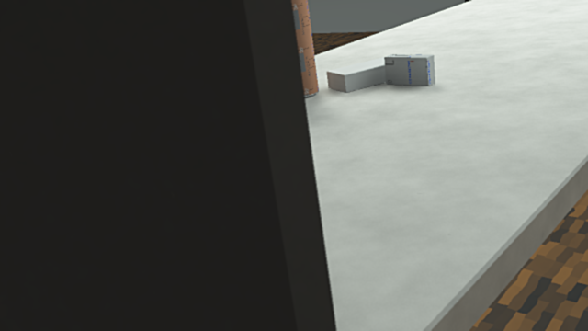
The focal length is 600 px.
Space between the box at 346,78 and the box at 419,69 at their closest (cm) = 0.4cm
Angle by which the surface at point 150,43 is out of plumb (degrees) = 0 deg
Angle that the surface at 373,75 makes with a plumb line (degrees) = 0 deg
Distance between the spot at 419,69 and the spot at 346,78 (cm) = 9.4cm
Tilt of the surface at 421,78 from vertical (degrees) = 0 deg
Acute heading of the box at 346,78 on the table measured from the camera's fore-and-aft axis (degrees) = 65 deg
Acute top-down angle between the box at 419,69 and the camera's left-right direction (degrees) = 43 deg
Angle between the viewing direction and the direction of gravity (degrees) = 70 deg
